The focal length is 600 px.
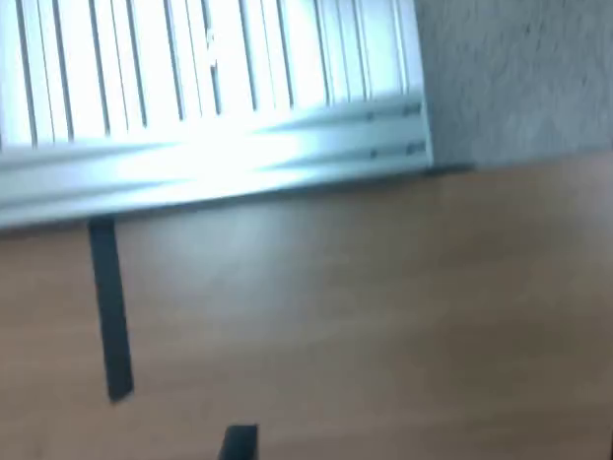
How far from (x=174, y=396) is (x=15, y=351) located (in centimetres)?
14.9

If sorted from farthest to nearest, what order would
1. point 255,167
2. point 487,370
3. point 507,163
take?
1. point 507,163
2. point 487,370
3. point 255,167

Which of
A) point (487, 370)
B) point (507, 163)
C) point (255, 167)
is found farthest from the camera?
point (507, 163)

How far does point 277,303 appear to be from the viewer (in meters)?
0.539

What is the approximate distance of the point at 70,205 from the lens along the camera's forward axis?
48.8 centimetres

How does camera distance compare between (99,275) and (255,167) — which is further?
(99,275)

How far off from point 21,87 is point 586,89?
3.739 feet

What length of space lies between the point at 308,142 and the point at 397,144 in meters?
0.071

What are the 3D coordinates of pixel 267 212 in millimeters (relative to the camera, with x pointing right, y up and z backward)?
(-35, 16, -541)

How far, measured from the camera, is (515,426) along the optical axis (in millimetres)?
528

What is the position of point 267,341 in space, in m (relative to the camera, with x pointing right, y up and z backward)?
(-0.035, -0.100, -0.538)

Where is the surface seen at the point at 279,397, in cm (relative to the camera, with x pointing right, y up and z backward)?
(-2.4, -14.9, -53.6)

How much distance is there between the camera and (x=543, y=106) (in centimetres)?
127.1

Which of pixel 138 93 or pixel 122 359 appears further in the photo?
pixel 122 359

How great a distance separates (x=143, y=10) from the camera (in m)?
0.494

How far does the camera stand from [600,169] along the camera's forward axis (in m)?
0.534

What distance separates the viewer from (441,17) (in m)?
1.281

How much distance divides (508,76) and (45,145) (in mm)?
1040

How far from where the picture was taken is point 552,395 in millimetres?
528

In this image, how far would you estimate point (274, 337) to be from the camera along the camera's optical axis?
21.17 inches

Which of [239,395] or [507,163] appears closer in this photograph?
[239,395]

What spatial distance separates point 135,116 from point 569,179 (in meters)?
0.375

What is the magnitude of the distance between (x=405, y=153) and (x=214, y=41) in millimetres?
179
